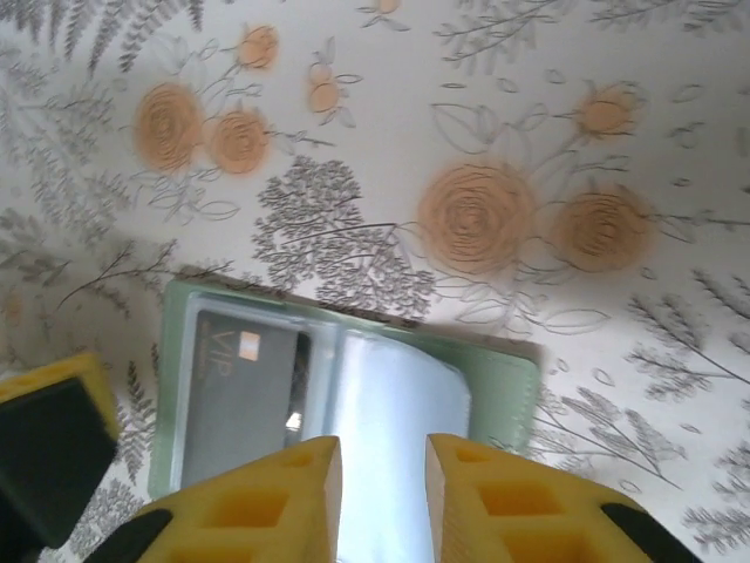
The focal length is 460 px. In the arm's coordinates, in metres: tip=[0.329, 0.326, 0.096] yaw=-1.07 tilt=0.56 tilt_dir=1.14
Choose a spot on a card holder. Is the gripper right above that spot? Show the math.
Card holder: pixel (510, 388)
Where the gripper would land: (457, 379)
Gap right in the image ≈ 0.019 m
Gap up in the image ≈ -0.003 m
Image right, in the arm's axes = (cos(yaw), sin(yaw)) = (cos(-1.07), sin(-1.07)) = (0.480, -0.877)
Image up, in the arm's axes = (-sin(yaw), cos(yaw)) = (0.877, 0.480)
Move = gap right × image right + gap up × image up = 0.019 × (0.480, -0.877) + (-0.003) × (0.877, 0.480) = (0.006, -0.018) m
Goal = tip + move = (0.329, 0.326) + (0.006, -0.018) = (0.335, 0.308) m
Length of the move = √(0.006² + (-0.018)²) = 0.019 m
Lined up (within 0.02 m)? 0.019 < 0.02, so yes
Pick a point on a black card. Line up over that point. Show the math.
Black card: pixel (240, 375)
Where the gripper would land: (457, 379)
Gap right in the image ≈ -0.088 m
Gap up in the image ≈ -0.002 m
Image right, in the arm's axes = (cos(yaw), sin(yaw)) = (cos(-1.07), sin(-1.07)) = (0.480, -0.877)
Image up, in the arm's axes = (-sin(yaw), cos(yaw)) = (0.877, 0.480)
Move = gap right × image right + gap up × image up = -0.088 × (0.480, -0.877) + (-0.002) × (0.877, 0.480) = (-0.044, 0.076) m
Goal = tip + move = (0.329, 0.326) + (-0.044, 0.076) = (0.285, 0.402) m
Length of the move = √((-0.044)² + 0.076²) = 0.088 m
Lined up already (within 0.02 m)? 0.088 ≥ 0.02, so no
